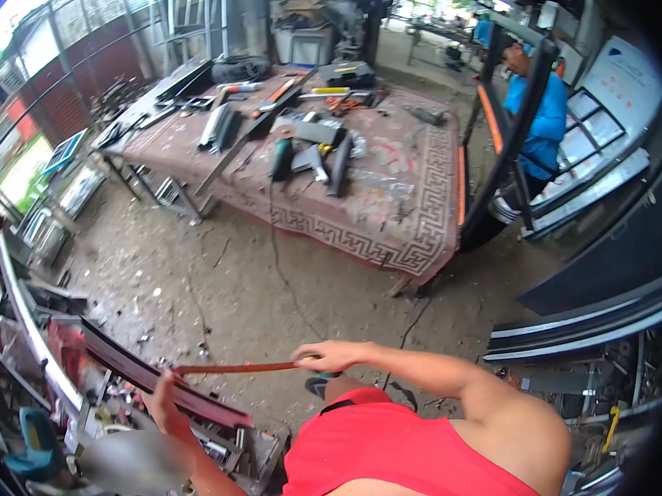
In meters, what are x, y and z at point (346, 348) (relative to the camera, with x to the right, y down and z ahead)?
(0.033, 0.201, 0.476)

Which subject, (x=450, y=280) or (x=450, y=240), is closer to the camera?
(x=450, y=240)

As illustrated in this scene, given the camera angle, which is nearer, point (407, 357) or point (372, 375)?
point (407, 357)

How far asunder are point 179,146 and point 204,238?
737mm

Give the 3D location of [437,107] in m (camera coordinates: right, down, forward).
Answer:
(0.683, -0.868, 1.298)

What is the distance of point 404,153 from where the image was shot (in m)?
1.070

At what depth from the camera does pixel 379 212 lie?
2.927ft

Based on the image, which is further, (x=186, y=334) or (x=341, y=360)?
(x=186, y=334)

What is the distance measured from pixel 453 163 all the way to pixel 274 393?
5.050 feet

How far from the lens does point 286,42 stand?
2273 mm

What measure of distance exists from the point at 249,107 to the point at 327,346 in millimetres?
1316

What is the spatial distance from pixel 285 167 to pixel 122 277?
5.147 ft

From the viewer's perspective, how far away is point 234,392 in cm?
120.5

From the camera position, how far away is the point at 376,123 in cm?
116.0

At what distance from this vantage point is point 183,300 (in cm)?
140.4

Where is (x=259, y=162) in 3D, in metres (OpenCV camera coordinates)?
(-0.300, -0.363, 0.999)

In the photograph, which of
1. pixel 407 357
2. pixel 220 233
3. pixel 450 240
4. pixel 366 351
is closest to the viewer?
pixel 407 357

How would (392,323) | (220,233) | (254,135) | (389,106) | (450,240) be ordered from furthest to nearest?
(220,233)
(392,323)
(389,106)
(254,135)
(450,240)

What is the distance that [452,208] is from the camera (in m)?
0.932

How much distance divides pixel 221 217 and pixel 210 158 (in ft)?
2.598

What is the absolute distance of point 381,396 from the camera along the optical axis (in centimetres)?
53.6

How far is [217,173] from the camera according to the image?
3.123 feet

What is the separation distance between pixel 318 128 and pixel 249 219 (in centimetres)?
91.3
